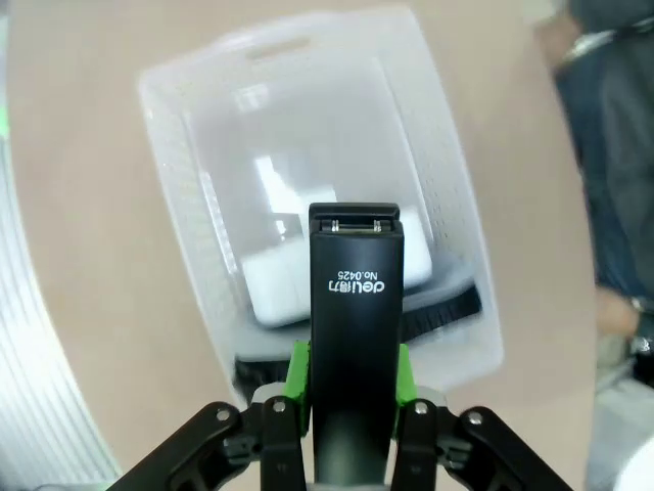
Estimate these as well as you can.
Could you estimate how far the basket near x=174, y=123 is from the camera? approximately 283 millimetres
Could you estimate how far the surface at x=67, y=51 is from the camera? approximately 285 millimetres
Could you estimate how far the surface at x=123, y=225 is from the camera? approximately 308 millimetres
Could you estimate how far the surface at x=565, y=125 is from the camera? approximately 343 millimetres
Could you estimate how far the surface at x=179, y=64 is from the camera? approximately 232 millimetres
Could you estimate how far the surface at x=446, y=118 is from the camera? approximately 253 millimetres
